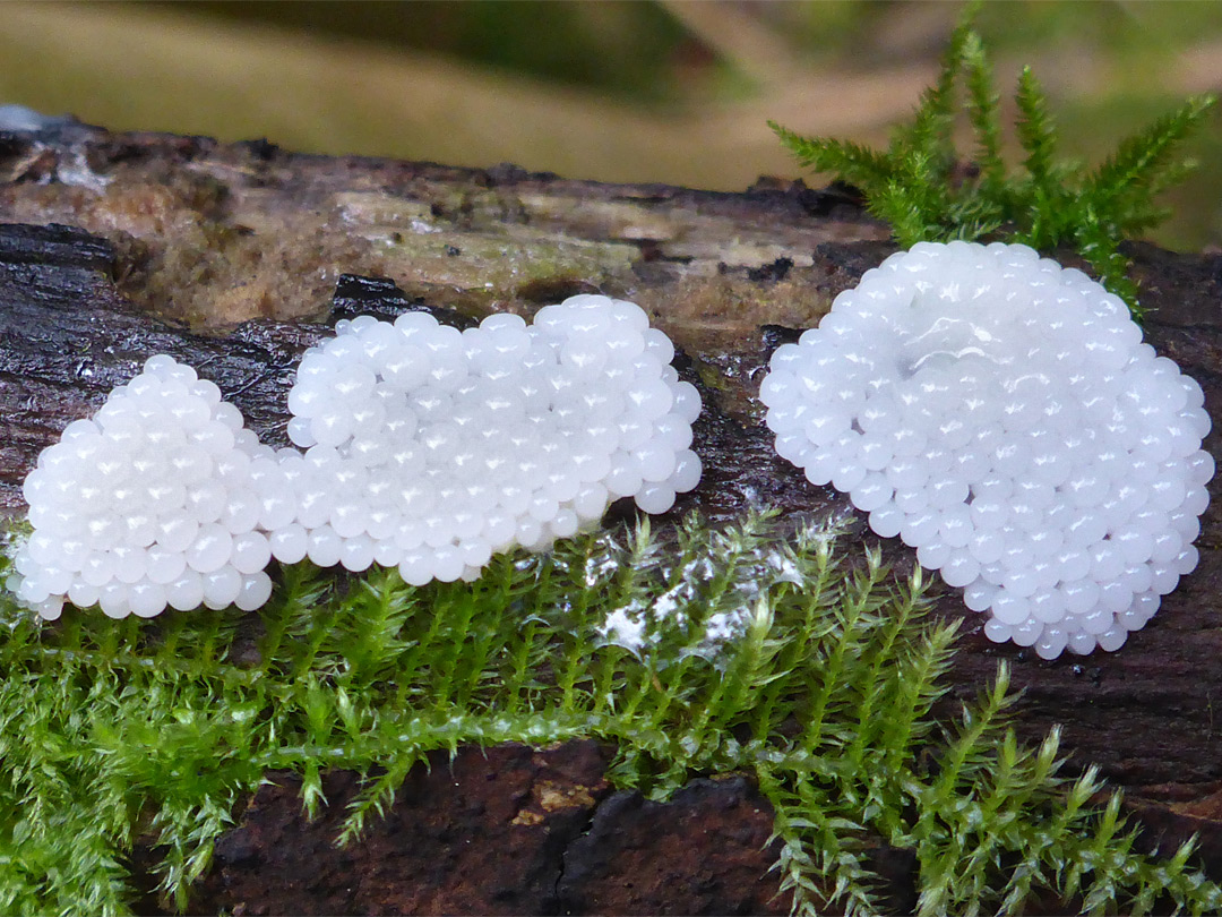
- Figure out the length of the small slime mold cluster at (x=366, y=462). Answer in cm. Answer in a sentence.
- The object referred to as the small slime mold cluster at (x=366, y=462) is roughly 1.6 centimetres long.
- Work out how far the small slime mold cluster at (x=366, y=462) is from the white slime mold at (x=1006, y=437). Answer in cm. Answer in a sentence.
- In the real scene, the small slime mold cluster at (x=366, y=462) and the white slime mold at (x=1006, y=437) are separated by 1.5 centimetres, point to point.
- Would you mind estimating how wide the white slime mold at (x=1006, y=437) is in cm? Answer in a sentence.
- Side to side, the width of the white slime mold at (x=1006, y=437) is about 1.1 centimetres.
- From the camera, how far is the white slime mold at (x=1006, y=437) in cm? Answer in a sentence.
- The depth at the white slime mold at (x=1006, y=437) is 3.2 centimetres.
